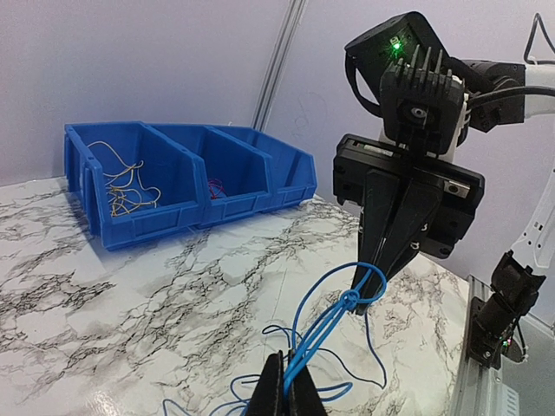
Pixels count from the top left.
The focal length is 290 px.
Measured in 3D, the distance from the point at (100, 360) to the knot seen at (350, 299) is 22.9 cm.
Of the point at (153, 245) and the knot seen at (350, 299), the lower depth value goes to the knot seen at (350, 299).
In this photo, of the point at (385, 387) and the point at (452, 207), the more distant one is the point at (385, 387).
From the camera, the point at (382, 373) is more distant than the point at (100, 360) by 8.4 cm.
